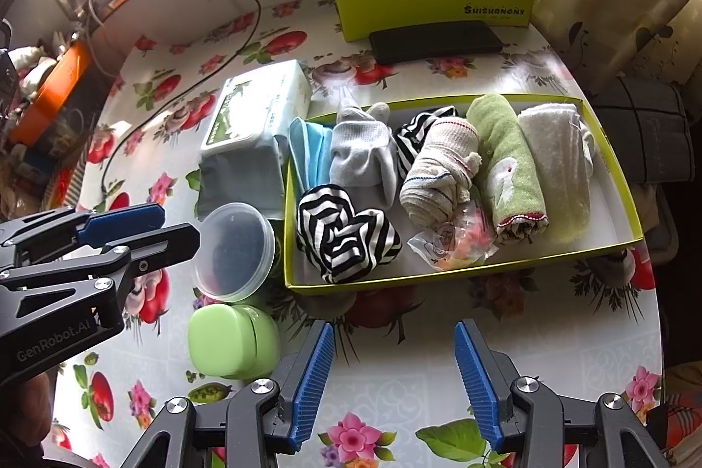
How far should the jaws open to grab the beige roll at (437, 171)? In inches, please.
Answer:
1.7 in
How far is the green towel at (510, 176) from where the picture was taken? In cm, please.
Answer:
Looks like 18.7 cm.
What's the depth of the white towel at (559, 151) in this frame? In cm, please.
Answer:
About 18.3 cm from the camera.
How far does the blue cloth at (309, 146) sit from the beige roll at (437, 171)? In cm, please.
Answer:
I'd say 11.3 cm.
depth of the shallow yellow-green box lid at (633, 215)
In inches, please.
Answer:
It's roughly 7.6 in from the lens.
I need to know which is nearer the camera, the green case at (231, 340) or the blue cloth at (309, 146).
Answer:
The green case, I think.
